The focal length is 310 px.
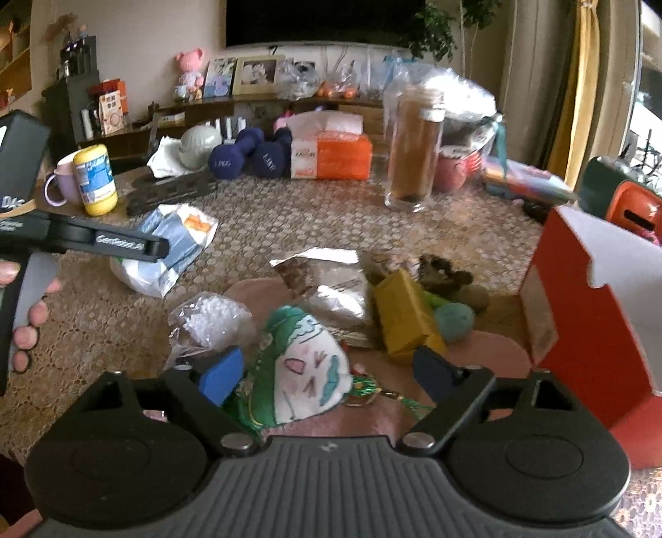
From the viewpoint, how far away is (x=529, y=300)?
0.863 feet

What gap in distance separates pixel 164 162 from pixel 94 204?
0.17 m

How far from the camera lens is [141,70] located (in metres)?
1.69

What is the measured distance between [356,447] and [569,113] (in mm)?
1712

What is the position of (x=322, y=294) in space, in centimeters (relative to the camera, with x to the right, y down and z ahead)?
(-0.5, 1.4, 22.7)

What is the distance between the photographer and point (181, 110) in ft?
5.51

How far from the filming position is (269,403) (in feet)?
0.53

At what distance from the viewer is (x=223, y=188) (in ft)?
1.60

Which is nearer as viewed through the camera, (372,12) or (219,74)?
(372,12)

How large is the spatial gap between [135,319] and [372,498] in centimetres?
28.5

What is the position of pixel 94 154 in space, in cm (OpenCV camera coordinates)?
(-36.8, -19.1, 35.3)

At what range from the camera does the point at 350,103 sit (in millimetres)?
1505

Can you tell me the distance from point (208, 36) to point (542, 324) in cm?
238.7

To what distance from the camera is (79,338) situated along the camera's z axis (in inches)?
8.82

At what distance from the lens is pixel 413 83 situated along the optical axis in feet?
1.30

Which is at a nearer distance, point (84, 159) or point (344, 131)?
point (84, 159)

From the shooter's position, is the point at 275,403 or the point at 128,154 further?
the point at 128,154

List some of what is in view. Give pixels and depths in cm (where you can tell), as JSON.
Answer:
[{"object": "teal ball", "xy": [455, 321], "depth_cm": 23.7}, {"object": "pink mat", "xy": [497, 348], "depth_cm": 23.8}, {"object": "glass jar", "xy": [414, 145]}, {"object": "open red box", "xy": [592, 323], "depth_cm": 15.0}, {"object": "foil bag", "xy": [327, 290], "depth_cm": 23.0}, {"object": "yellow box", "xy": [406, 315], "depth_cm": 22.2}]
